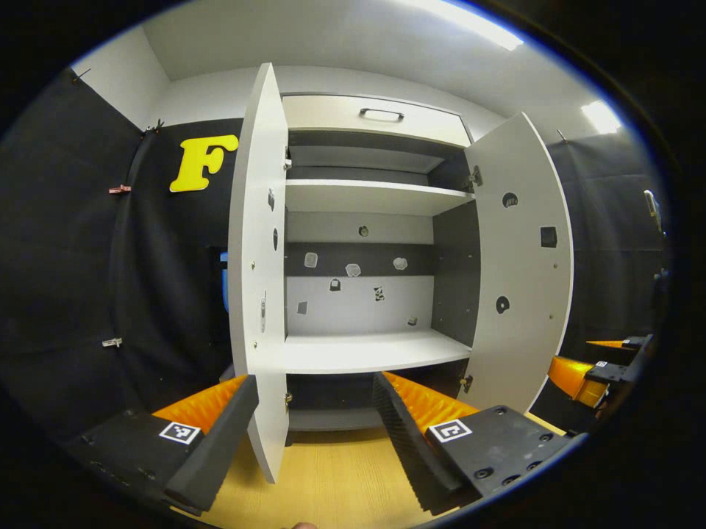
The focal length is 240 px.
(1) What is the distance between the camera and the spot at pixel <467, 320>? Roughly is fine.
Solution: 55 cm
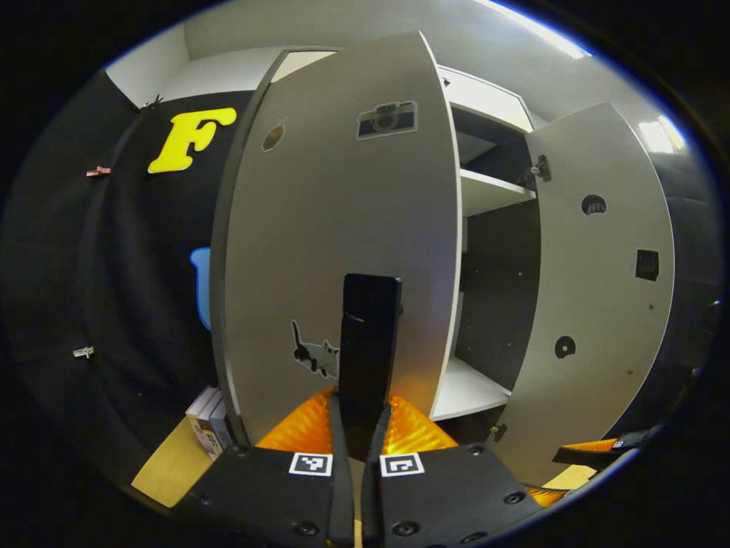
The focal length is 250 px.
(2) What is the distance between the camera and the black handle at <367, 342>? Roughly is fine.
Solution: 11 cm
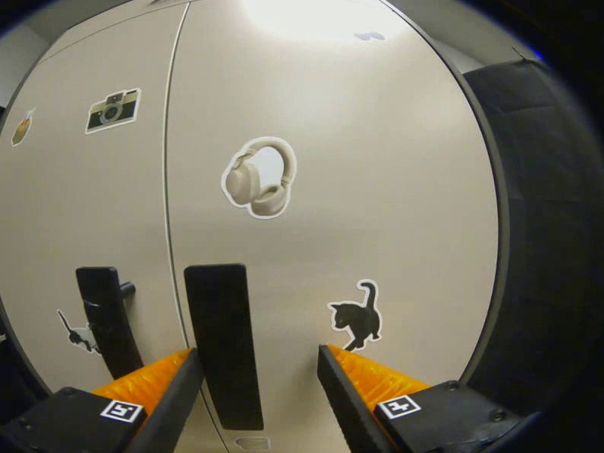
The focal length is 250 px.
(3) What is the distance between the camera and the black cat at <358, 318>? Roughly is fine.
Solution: 15 cm
